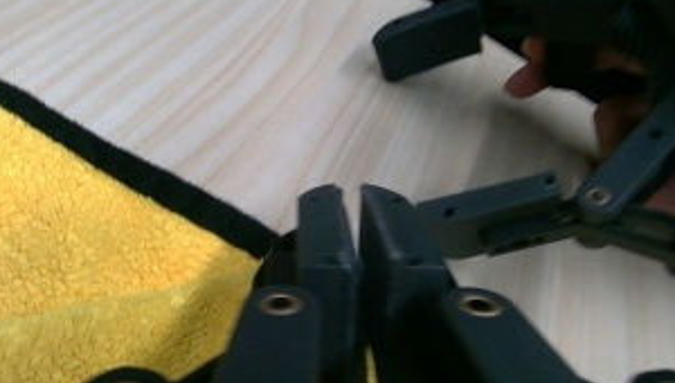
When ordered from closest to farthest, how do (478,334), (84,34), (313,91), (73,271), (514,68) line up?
1. (478,334)
2. (73,271)
3. (84,34)
4. (313,91)
5. (514,68)

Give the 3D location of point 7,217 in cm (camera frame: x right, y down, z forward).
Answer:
(-7.7, 0.6, 10.8)

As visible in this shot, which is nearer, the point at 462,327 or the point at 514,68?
the point at 462,327

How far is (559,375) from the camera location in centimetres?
5.7

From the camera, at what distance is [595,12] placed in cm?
16.5

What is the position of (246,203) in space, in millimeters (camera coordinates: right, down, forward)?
(-27, 4, 144)

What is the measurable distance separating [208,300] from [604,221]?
10.0 centimetres

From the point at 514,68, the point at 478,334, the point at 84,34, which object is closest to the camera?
the point at 478,334

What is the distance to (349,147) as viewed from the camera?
0.177 metres

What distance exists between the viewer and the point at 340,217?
9.5cm

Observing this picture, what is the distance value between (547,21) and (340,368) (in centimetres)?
15.2

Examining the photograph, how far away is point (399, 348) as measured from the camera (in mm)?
79

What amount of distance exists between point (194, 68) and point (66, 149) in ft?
0.194

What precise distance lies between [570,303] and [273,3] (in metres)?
0.165

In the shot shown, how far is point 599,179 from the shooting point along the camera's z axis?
128 millimetres

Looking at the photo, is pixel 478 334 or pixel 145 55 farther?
pixel 145 55

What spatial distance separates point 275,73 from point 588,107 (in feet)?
0.574

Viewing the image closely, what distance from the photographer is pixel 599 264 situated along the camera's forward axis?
18.8 centimetres

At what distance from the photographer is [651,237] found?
0.123 m

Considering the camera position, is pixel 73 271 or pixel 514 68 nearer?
pixel 73 271

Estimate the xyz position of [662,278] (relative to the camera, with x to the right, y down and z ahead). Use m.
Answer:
(0.127, 0.034, 0.198)

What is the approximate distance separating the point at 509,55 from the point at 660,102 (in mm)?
138

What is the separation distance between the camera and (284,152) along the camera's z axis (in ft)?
0.532
